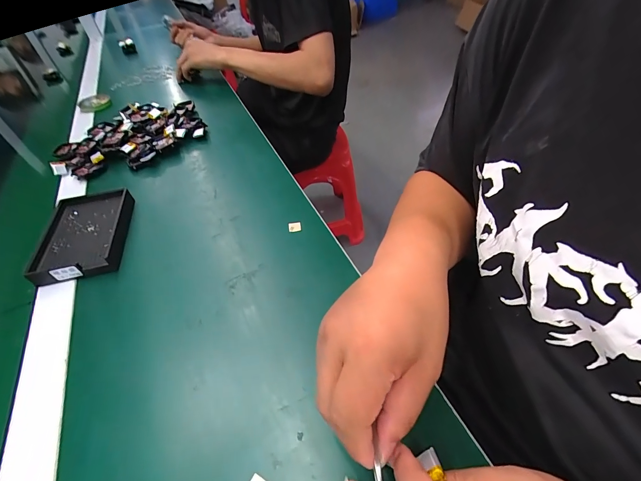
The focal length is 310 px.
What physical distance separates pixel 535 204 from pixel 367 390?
0.173 metres

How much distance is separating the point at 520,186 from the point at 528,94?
0.207ft

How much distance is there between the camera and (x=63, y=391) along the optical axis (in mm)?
279

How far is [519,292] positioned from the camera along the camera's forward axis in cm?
26.1

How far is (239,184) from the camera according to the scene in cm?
46.8

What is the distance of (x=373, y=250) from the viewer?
1.377 m

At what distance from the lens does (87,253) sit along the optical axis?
373 mm

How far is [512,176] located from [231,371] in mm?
287

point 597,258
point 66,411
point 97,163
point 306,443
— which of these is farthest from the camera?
point 97,163

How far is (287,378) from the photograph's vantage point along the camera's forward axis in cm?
27.7

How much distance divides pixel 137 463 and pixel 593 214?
1.197 ft

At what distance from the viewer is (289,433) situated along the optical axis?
247 millimetres

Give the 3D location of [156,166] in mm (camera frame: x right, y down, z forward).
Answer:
(-277, -124, 523)

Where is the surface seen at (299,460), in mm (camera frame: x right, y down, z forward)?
(-16, 167, 235)

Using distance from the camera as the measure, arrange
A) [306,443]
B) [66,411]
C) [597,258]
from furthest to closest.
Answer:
[66,411] > [306,443] > [597,258]

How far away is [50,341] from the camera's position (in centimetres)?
31.5

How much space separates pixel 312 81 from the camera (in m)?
0.724

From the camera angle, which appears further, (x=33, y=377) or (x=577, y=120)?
(x=33, y=377)

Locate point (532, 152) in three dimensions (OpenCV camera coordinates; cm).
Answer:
(14.9, -6.2, 21.7)

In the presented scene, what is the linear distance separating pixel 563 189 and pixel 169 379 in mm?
346

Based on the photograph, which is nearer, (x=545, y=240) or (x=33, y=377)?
(x=545, y=240)

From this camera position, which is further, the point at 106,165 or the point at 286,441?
the point at 106,165

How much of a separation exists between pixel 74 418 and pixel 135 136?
1.495 ft
